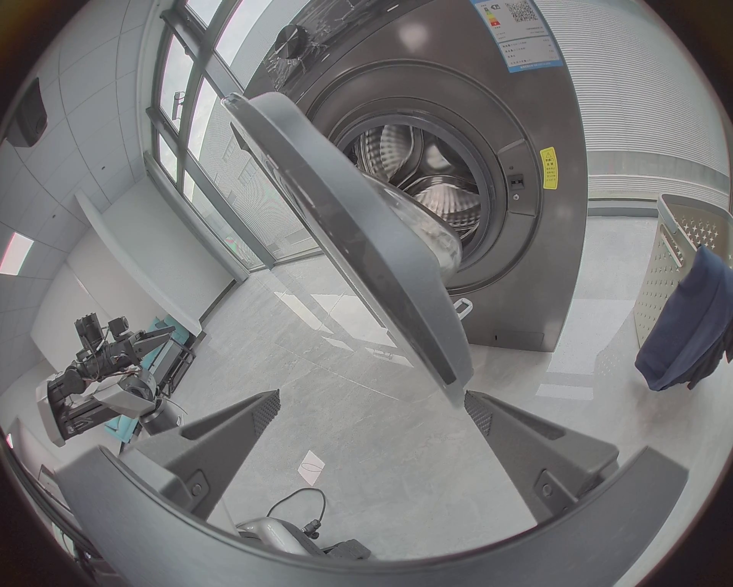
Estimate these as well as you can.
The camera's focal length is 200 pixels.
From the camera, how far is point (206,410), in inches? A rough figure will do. Its depth is about 41 in.
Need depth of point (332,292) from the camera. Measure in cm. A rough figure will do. Around 123 cm.
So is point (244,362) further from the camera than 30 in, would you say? yes
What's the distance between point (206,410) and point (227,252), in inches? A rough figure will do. Estimated: 107 in.
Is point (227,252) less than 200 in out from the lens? yes
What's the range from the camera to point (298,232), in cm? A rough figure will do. Maybe 186 cm.
